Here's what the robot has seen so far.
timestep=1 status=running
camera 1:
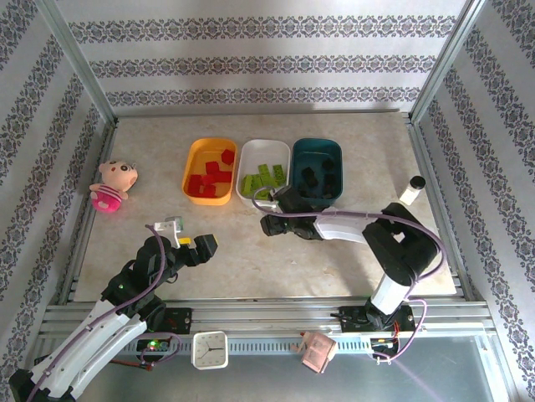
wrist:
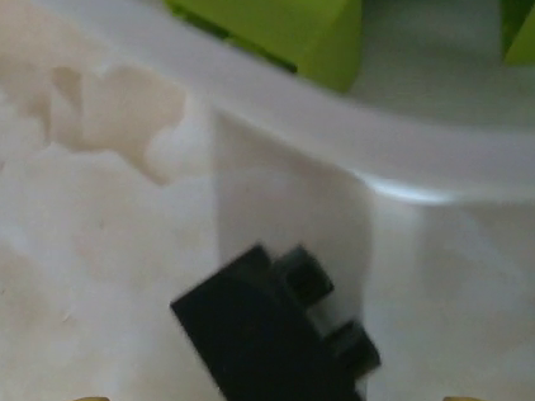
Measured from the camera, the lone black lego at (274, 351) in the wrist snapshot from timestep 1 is 7.9 centimetres away.
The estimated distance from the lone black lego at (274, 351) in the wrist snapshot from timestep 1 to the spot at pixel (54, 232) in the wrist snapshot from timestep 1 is 7.4 centimetres.
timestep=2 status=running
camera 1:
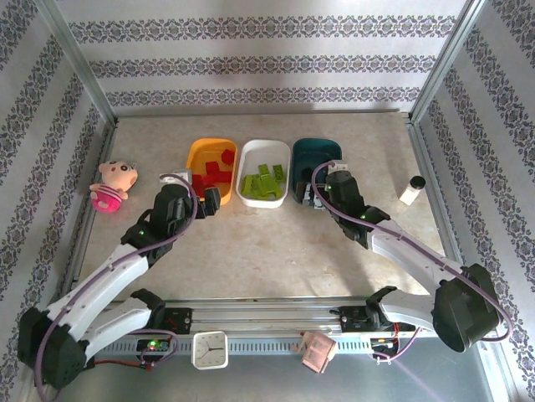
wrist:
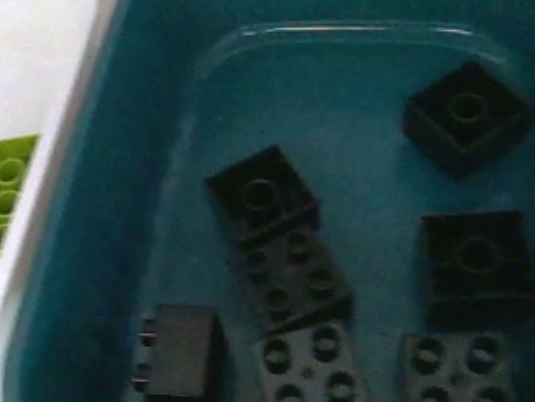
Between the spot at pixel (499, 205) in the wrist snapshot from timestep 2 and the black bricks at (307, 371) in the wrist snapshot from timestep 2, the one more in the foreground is the black bricks at (307, 371) in the wrist snapshot from timestep 2.
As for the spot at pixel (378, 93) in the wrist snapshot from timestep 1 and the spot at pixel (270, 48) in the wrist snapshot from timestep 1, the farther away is the spot at pixel (378, 93) in the wrist snapshot from timestep 1.
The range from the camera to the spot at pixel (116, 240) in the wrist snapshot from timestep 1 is 12.2 centimetres.
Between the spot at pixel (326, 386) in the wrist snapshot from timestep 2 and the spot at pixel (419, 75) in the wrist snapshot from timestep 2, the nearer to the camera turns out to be the spot at pixel (326, 386) in the wrist snapshot from timestep 2.
